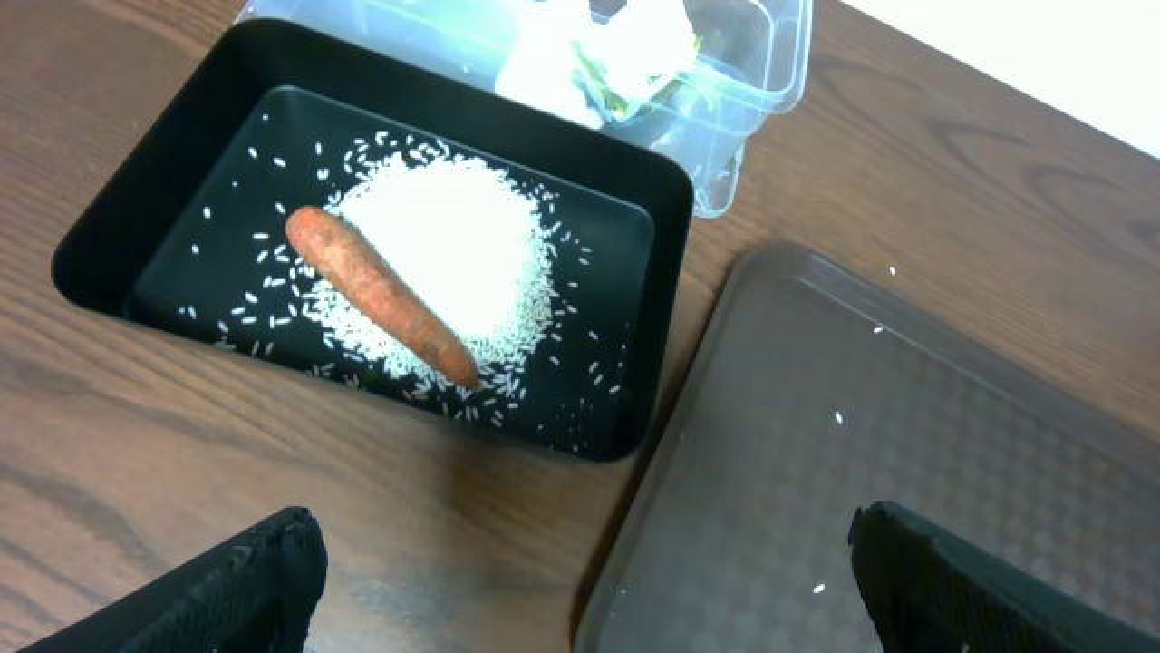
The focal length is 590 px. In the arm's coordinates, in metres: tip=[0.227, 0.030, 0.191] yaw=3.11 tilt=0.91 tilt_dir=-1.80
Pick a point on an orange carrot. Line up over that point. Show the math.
Orange carrot: pixel (328, 242)
Going straight down, the gripper lands at: (474, 574)
Offset right in the picture ≈ -0.087 m
Offset up in the picture ≈ 0.150 m
Picture right, in the arm's axes = (cos(yaw), sin(yaw)) = (cos(3.11), sin(3.11)) = (-1.000, 0.032)
Picture up, in the arm's axes = (-sin(yaw), cos(yaw)) = (-0.032, -1.000)
Move = offset right × picture right + offset up × picture up = -0.087 × (-1.000, 0.032) + 0.150 × (-0.032, -1.000) = (0.082, -0.153) m
Goal = tip + move = (0.227, 0.030) + (0.082, -0.153) = (0.309, -0.123) m
Length of the move = √(0.082² + (-0.153)²) = 0.174 m
Lined up before moving (within 0.02 m)? 0.174 ≥ 0.02, so no
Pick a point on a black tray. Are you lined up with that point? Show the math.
Black tray: pixel (287, 89)
Going straight down, the gripper lands at: (474, 574)
Offset right in the picture ≈ -0.137 m
Offset up in the picture ≈ 0.270 m
Picture right, in the arm's axes = (cos(yaw), sin(yaw)) = (cos(3.11), sin(3.11)) = (-1.000, 0.032)
Picture up, in the arm's axes = (-sin(yaw), cos(yaw)) = (-0.032, -1.000)
Move = offset right × picture right + offset up × picture up = -0.137 × (-1.000, 0.032) + 0.270 × (-0.032, -1.000) = (0.128, -0.274) m
Goal = tip + move = (0.227, 0.030) + (0.128, -0.274) = (0.355, -0.244) m
Length of the move = √(0.128² + (-0.274)²) = 0.302 m
Lined up (within 0.02 m)? 0.302 ≥ 0.02, so no
